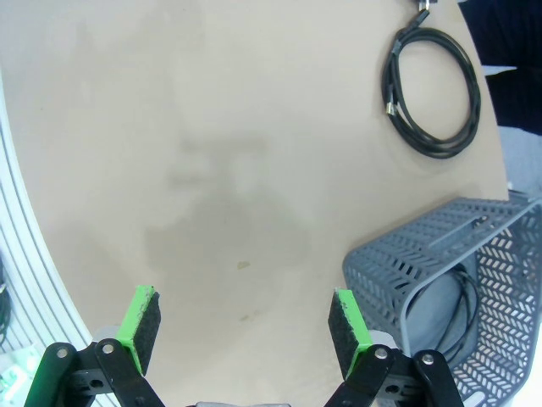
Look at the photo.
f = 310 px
Between the surface at (141, 393) and the surface at (212, 64), how much farther out is the latter in meters? around 0.201 m
